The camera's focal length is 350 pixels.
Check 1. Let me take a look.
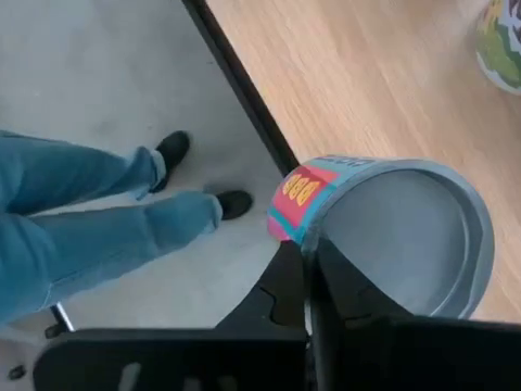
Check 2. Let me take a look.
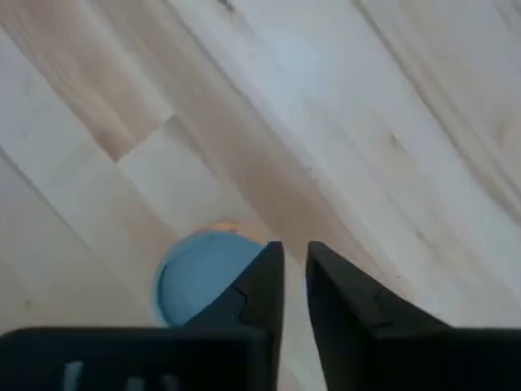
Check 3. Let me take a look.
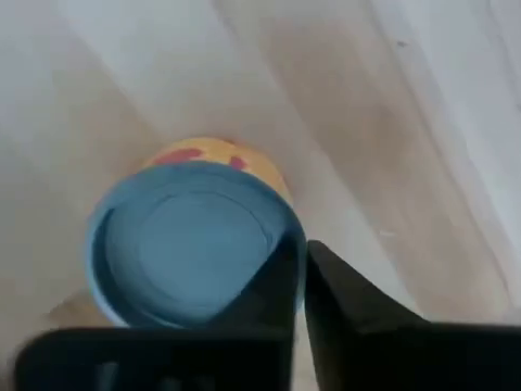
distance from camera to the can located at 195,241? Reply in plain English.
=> 0.109 metres, roughly.
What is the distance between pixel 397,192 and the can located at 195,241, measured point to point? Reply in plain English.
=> My estimate is 0.073 metres.
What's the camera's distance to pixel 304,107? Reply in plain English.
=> The camera is 0.114 metres from pixel 304,107.
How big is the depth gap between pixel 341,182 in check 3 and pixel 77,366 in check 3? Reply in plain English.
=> 0.090 metres, approximately.
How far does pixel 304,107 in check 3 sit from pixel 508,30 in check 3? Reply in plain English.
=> Looks like 0.067 metres.
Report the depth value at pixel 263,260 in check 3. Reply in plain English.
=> Pixel 263,260 in check 3 sits about 0.109 metres away.
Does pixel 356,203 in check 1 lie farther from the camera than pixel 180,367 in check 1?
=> yep
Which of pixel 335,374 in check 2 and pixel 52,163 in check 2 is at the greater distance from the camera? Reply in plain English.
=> Pixel 52,163 in check 2 sits farther back.
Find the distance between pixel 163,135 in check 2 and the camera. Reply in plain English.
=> Around 0.194 metres.
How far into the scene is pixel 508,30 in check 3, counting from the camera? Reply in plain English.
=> It's roughly 0.108 metres from the lens.
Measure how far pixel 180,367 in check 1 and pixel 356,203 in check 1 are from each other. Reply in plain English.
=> About 0.095 metres apart.
